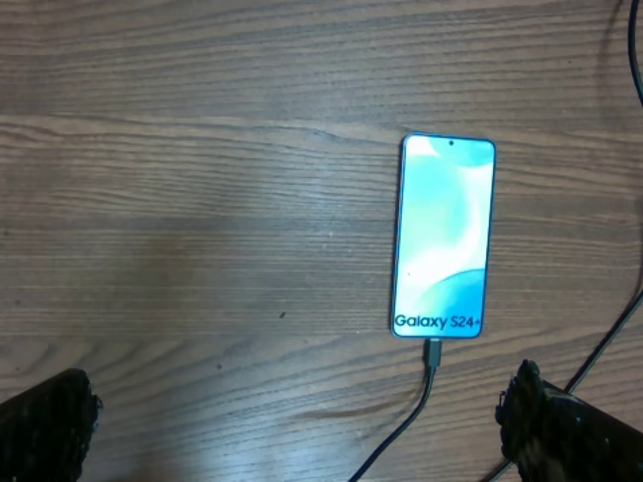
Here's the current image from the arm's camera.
Say which is nearer to the lens: the spot at pixel (66,409) or the spot at pixel (511,159). -> Looks like the spot at pixel (66,409).
I need the actual distance from the spot at pixel (407,340) to the spot at pixel (66,409), not the on-screen one. -> That's roughly 297mm.
Distance of the spot at pixel (517,229) from camera < 600mm? -> yes
For this image, is the camera closer to the spot at pixel (603,367) or not, when compared with the spot at pixel (12,46)? -> no
what is distance of the spot at pixel (407,340) to the camera -> Somewhere near 352mm.
Give me the direct distance from the spot at pixel (603,367) to the spot at pixel (517,229). -> My estimate is 149mm.
How far is the spot at pixel (60,58) from where the picture was taken? -> The depth is 294mm.
Give an estimate of the distance between the spot at pixel (511,159) and the spot at pixel (60,58). -> Roughly 345mm in a straight line.
